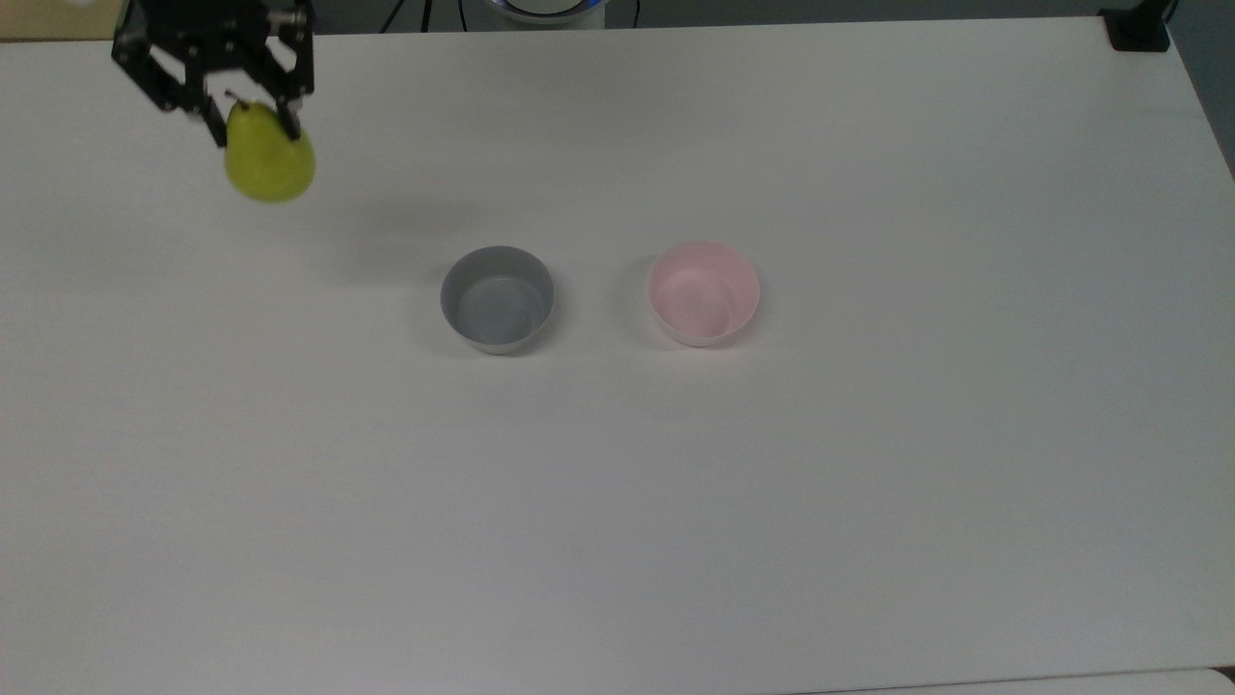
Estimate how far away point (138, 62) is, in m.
0.607
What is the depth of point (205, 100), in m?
0.658
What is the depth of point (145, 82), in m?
0.621
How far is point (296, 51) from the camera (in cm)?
62.1
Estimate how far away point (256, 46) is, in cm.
61.4
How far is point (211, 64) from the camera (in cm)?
61.9
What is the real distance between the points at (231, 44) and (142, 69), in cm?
7.1
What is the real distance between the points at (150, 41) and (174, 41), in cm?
1.5
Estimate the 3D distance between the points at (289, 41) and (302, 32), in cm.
1.5
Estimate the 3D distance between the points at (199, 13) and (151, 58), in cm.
9.6
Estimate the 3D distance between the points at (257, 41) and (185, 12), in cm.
6.1
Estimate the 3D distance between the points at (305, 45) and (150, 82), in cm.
11.6
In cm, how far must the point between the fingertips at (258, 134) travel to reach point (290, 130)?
3.2
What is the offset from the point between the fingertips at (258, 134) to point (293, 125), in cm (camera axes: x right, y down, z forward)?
3.2, -0.5, -1.0
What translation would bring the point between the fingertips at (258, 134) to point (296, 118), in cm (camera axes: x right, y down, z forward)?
3.7, -0.9, -1.5
